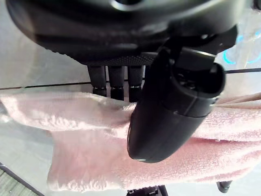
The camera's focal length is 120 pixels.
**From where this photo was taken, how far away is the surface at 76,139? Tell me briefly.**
It's 0.183 m away.

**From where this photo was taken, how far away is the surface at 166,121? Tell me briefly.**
It's 0.063 m away.

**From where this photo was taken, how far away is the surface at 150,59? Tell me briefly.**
It's 0.071 m away.

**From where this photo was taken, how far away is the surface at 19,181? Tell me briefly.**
It's 0.749 m away.

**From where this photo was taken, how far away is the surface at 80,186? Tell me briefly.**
It's 0.178 m away.

